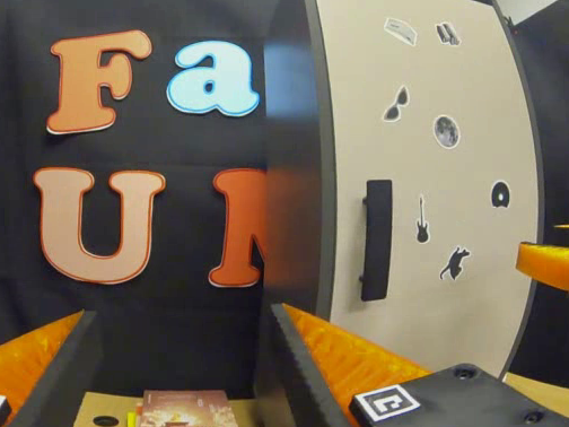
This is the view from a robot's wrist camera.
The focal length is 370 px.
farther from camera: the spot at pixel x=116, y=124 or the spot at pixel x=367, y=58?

The spot at pixel x=116, y=124

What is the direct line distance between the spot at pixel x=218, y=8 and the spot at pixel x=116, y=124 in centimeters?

52.7 centimeters

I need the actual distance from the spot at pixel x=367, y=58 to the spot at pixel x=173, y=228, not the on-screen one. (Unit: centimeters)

59.2 centimeters

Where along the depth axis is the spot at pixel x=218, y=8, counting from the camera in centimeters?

90.7 centimeters

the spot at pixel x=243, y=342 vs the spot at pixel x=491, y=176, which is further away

The spot at pixel x=243, y=342

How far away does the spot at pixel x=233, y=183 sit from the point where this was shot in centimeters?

82.2 centimeters

